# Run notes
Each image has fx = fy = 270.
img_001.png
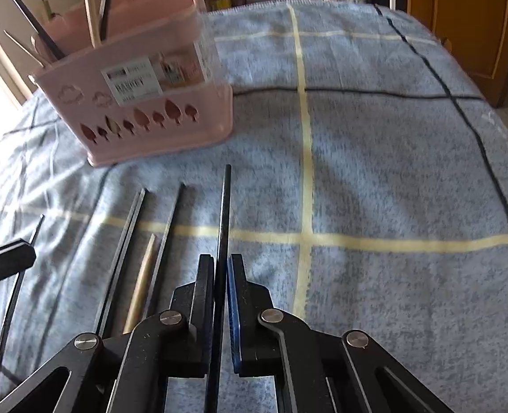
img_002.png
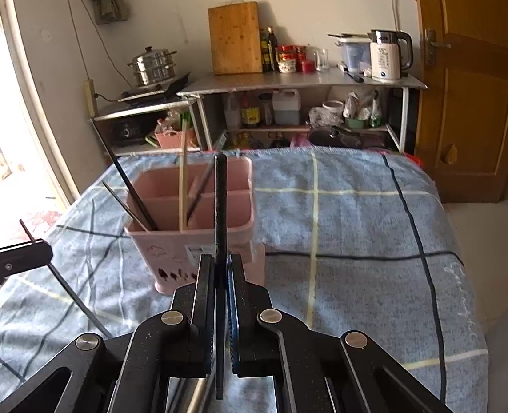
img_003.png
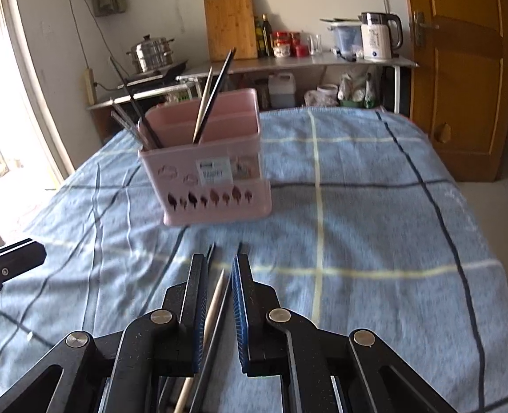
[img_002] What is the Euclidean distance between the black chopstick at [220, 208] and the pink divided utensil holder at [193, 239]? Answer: about 16.4 cm
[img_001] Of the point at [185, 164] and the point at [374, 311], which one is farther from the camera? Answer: the point at [185, 164]
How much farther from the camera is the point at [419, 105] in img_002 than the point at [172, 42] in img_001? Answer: 97.9 cm
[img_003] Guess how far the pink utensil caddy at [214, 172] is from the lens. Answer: about 31.1 cm
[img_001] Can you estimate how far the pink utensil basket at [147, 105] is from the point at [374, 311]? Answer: about 20.6 cm
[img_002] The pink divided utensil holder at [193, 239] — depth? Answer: about 28.0 cm
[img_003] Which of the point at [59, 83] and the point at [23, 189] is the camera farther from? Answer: the point at [23, 189]
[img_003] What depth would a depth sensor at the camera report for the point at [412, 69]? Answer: about 109.3 cm
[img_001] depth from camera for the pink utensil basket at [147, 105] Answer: about 18.7 cm
